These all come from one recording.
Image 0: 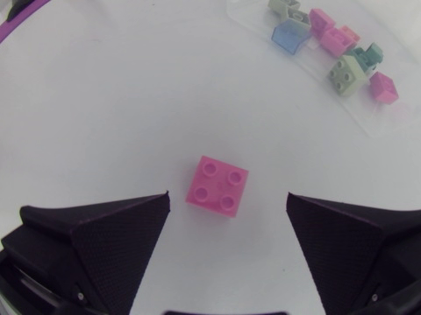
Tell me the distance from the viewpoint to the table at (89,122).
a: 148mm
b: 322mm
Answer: a
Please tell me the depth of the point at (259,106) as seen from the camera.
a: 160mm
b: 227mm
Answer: a
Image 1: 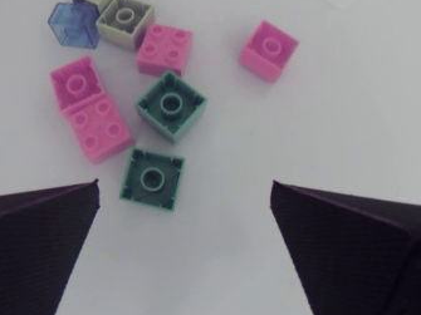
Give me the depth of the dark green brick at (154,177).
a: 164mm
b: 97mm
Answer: a
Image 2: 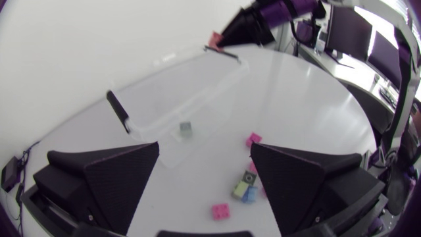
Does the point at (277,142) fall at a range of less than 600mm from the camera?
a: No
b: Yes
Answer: b
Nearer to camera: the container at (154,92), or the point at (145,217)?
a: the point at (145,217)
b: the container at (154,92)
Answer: a
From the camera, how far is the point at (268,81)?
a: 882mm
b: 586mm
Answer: b
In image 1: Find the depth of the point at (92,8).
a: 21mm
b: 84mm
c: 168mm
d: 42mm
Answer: c
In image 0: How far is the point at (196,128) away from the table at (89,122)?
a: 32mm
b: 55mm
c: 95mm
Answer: c
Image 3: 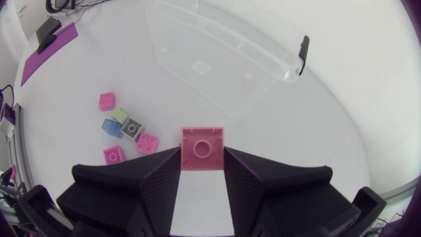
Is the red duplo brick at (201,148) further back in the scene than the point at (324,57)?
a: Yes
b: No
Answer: b
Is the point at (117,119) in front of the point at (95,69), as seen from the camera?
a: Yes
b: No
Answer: a
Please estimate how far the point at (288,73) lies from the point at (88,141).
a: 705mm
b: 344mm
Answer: b
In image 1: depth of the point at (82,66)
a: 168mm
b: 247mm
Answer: a
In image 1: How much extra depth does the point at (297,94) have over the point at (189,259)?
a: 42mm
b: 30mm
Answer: b
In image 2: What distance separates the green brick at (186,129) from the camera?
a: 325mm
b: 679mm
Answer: a
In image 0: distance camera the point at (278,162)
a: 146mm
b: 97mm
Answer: a
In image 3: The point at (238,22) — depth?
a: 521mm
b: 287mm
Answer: a
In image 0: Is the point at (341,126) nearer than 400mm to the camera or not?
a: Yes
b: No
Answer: a
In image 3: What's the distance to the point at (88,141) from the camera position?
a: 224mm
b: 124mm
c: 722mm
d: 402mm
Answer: a
